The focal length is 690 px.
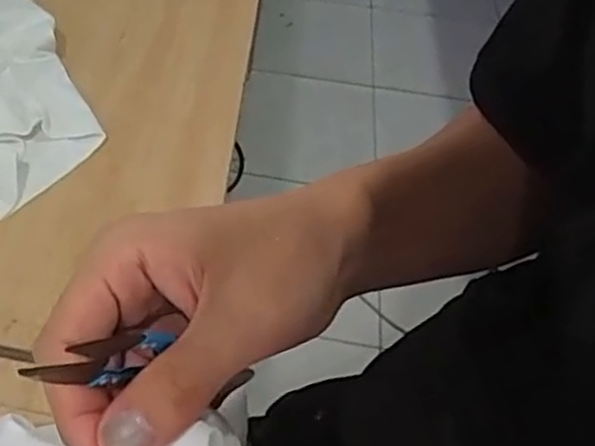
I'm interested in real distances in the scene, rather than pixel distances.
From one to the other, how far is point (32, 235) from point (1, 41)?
0.221m

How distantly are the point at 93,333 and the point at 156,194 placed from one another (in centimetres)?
33.9

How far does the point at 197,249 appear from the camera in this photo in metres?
0.259

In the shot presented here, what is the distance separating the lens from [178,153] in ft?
1.988

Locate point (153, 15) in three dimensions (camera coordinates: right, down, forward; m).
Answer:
(-0.174, -0.250, 0.805)

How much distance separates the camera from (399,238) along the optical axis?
0.347 meters

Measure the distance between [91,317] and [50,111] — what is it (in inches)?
15.67

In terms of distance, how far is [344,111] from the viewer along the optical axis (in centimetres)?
202.3

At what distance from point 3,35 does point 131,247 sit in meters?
0.473

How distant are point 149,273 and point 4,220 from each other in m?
0.326

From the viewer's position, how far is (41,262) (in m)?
0.514

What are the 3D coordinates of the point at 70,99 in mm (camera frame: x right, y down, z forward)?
(-206, -111, 601)

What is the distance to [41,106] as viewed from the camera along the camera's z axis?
0.592m

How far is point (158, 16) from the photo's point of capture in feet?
2.606

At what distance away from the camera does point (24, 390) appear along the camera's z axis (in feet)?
1.482

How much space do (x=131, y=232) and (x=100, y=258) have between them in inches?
0.59

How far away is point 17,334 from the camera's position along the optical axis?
0.475m

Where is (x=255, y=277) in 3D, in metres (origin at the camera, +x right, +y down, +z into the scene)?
(-0.016, 0.019, 0.254)
